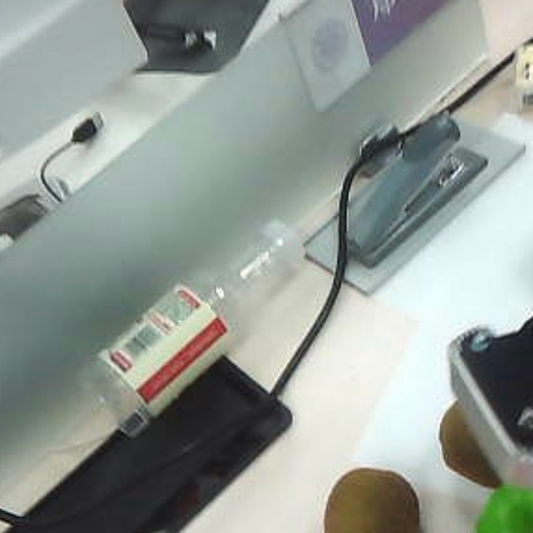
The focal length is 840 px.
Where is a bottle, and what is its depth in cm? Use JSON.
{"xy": [185, 332], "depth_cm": 62.5}
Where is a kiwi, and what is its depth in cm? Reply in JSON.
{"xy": [371, 513], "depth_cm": 49.2}
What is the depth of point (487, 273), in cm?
63.4
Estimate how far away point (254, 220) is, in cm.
69.3
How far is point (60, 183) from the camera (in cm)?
78.9
